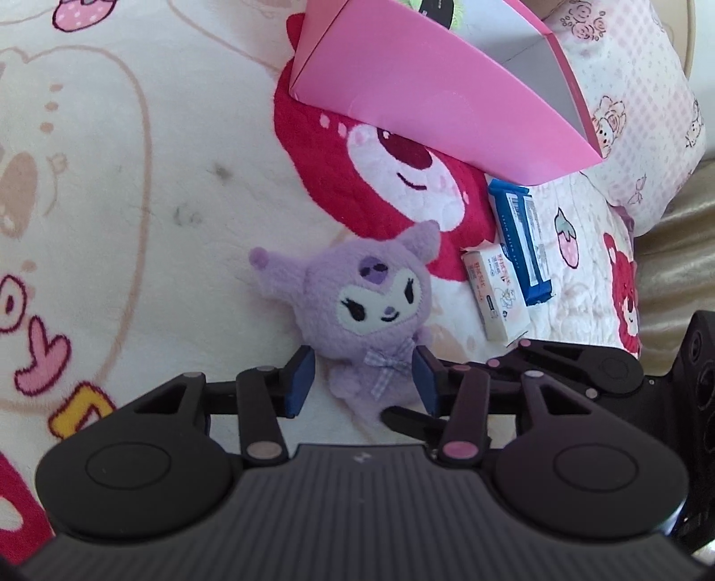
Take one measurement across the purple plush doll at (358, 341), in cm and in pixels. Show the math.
True size: about 9.1 cm
Edge pixels: (344, 242), (371, 422)
Size in the image = sqrt((371 - 344)^2 + (422 - 242)^2) = 182 px
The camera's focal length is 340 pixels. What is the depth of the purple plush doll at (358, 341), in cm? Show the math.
Distance from the camera = focal length * true size / size in the image = 340 * 9.1 / 182 = 17.0 cm
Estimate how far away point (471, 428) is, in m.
0.068
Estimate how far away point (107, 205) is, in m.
0.131
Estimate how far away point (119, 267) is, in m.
0.130
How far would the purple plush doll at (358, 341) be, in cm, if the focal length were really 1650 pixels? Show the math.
Distance from the camera = focal length * true size / size in the image = 1650 * 9.1 / 182 = 82.5 cm
